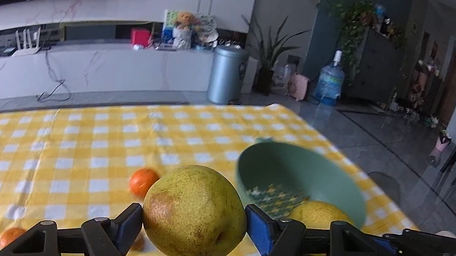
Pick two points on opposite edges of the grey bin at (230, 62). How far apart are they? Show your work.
Real size ≈ 23.1 cm
Opposite edges: (211, 72), (243, 79)
Apparent size = sqrt((243 - 211)^2 + (79 - 72)^2) = 33 px
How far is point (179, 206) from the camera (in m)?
0.120
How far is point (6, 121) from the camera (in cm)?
44.6
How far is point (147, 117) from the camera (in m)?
0.549
